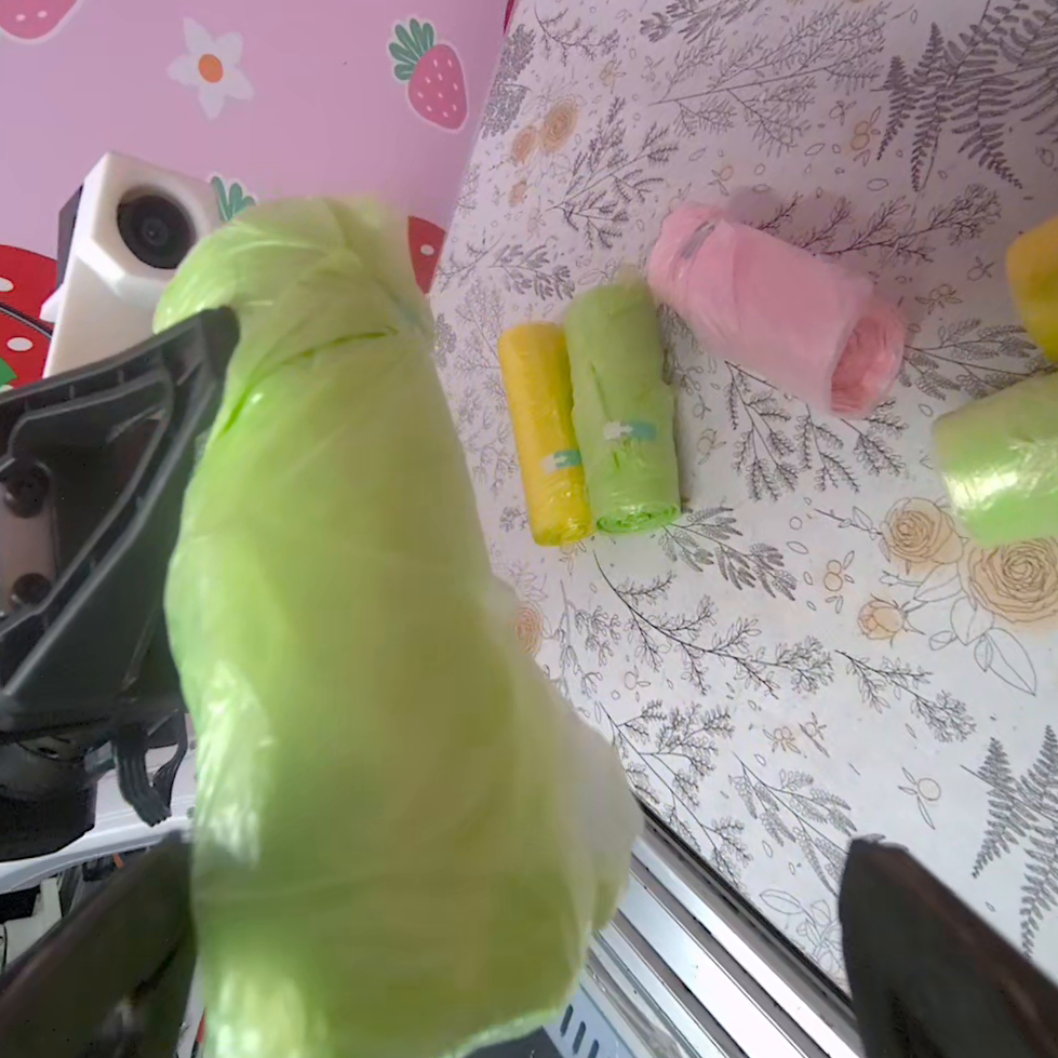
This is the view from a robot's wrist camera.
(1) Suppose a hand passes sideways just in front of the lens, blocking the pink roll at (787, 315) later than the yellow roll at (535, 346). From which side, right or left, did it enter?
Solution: left
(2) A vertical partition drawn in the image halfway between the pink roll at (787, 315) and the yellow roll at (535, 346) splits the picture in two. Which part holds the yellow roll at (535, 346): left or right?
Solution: left
